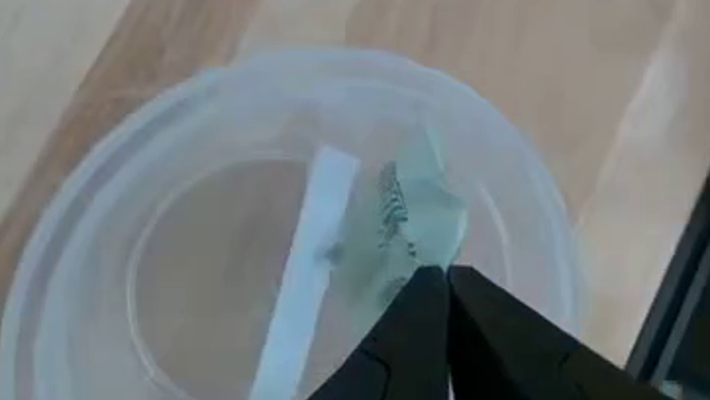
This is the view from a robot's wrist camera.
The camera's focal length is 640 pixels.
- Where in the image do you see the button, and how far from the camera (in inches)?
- I don't see a button.
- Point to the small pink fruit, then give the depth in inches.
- This image doesn't seem to have a small pink fruit in it.
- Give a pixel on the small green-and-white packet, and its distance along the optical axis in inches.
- column 412, row 214, 4.9 inches
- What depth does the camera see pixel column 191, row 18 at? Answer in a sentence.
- The camera sees pixel column 191, row 18 at a depth of 6.1 inches.
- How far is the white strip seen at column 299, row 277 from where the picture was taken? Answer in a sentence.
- The distance between the lens and the white strip seen at column 299, row 277 is 6.7 inches.
